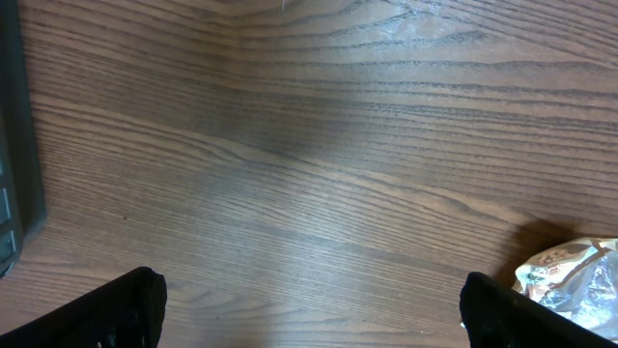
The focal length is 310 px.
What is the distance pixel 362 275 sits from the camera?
0.303 m

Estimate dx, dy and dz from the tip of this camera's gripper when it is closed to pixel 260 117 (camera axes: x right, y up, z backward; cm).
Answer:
(-3.8, 7.8, -14.8)

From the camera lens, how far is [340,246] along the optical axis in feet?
0.950

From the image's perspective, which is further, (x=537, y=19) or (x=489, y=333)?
(x=537, y=19)

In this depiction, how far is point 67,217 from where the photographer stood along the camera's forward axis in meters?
0.284

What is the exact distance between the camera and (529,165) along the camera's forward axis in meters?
0.253

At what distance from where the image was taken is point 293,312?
12.81 inches

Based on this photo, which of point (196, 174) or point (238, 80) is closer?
point (238, 80)

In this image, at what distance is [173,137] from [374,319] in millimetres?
264

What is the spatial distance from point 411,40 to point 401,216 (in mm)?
142

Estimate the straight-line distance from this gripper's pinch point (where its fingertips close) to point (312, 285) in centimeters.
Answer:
22.8

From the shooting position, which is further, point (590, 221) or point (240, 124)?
point (590, 221)

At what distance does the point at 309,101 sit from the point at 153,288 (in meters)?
0.175

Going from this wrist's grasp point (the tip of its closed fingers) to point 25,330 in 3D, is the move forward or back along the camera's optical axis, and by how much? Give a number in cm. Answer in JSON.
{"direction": "back", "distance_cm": 3.6}

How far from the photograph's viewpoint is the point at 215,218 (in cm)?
28.1

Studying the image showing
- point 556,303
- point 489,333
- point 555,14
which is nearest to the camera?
point 489,333

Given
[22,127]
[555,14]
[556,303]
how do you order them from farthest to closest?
[556,303] > [22,127] > [555,14]

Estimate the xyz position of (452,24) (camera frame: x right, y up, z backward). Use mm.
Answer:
(97, 103, -214)

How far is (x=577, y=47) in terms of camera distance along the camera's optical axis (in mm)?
217

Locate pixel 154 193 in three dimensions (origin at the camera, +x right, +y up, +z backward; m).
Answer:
(-0.135, -0.017, -0.272)

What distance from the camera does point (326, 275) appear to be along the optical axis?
0.304m

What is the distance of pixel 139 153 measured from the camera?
257mm

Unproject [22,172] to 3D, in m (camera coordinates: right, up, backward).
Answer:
(-0.219, 0.002, -0.237)

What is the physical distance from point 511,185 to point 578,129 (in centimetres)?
6.3

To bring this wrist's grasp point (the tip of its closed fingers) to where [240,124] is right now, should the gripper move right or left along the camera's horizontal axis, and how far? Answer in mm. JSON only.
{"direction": "left", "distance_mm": 53}

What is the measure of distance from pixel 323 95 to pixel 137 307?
0.187 meters
